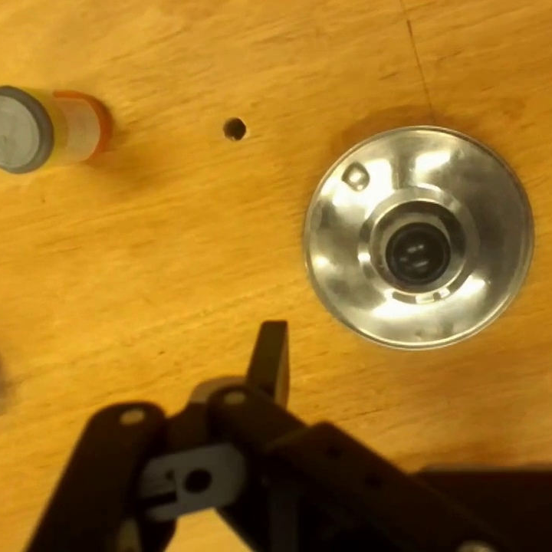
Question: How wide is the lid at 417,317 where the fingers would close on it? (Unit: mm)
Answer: ~95 mm

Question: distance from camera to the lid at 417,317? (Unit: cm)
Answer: ~24 cm

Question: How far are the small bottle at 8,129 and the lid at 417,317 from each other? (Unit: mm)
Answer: ~166 mm

